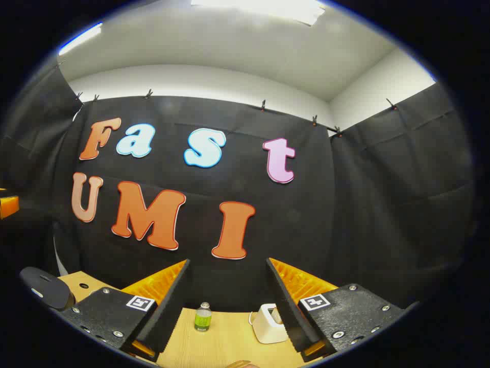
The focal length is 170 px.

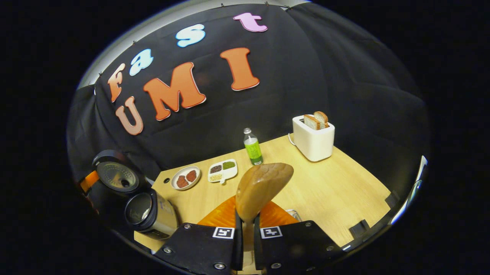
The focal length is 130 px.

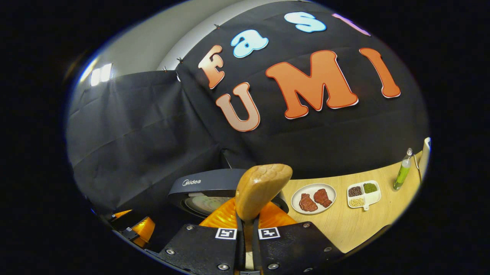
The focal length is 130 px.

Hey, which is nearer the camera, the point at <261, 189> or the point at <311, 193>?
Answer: the point at <261, 189>
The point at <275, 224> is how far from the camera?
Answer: Around 7.6 centimeters.
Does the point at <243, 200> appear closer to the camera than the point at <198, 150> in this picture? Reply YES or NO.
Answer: YES
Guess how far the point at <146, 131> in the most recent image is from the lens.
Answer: It's 60.3 centimeters away.
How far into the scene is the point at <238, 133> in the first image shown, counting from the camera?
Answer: 86.2 centimeters or so.
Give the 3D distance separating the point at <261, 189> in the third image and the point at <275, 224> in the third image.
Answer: Roughly 4.4 centimeters.
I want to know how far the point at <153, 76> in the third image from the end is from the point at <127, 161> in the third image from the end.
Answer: They're about 213.4 centimeters apart.
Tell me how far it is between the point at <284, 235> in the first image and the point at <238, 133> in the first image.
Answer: About 65.3 centimeters, straight-line.
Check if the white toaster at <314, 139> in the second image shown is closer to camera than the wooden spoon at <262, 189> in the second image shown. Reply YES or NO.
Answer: NO
